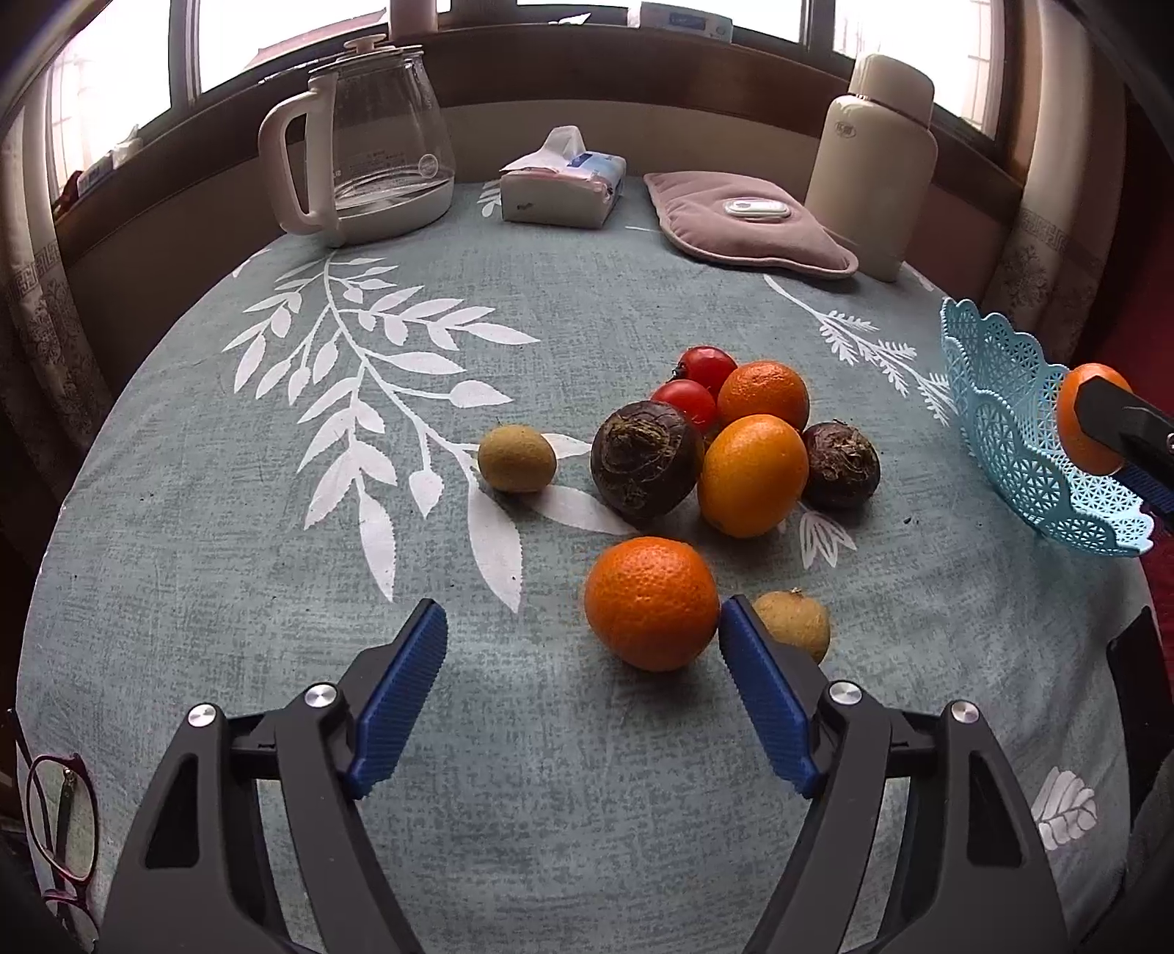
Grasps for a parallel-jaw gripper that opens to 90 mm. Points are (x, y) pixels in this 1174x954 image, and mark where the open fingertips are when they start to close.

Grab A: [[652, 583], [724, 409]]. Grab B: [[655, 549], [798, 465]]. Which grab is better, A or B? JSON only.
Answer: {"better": "B", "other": "blocked"}

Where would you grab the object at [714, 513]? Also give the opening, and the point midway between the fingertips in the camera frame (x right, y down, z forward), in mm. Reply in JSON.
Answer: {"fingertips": [[580, 443], [807, 514]], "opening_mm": 90, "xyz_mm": [41, -2, 161]}

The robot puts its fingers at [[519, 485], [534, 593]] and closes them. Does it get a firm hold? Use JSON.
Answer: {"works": false, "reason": "finger_hits_object"}

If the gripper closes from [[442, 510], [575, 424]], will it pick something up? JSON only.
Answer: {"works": true}

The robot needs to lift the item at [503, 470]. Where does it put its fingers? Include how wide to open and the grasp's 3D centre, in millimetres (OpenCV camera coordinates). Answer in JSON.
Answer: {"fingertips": [[501, 543], [523, 410]], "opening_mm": 64, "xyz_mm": [-26, -6, 165]}

